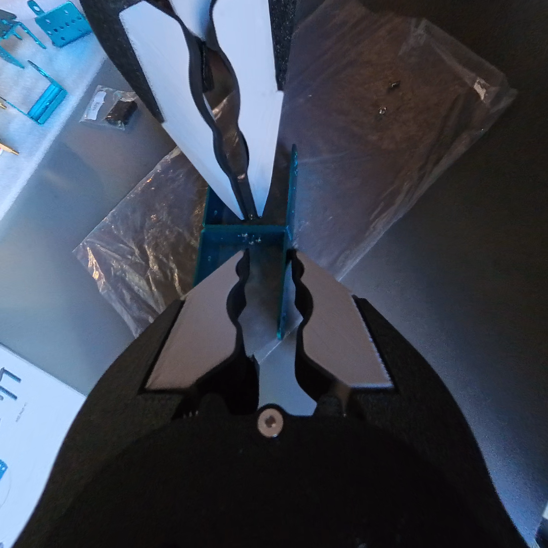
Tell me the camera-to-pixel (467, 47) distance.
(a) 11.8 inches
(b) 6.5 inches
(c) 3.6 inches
b
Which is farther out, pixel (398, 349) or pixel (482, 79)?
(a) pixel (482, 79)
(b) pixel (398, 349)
a
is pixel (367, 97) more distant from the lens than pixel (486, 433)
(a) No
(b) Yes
b
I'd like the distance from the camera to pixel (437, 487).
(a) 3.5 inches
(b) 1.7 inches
b
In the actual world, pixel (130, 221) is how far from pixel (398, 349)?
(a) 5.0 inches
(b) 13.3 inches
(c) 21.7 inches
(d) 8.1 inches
d
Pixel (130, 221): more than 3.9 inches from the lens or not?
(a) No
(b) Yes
b
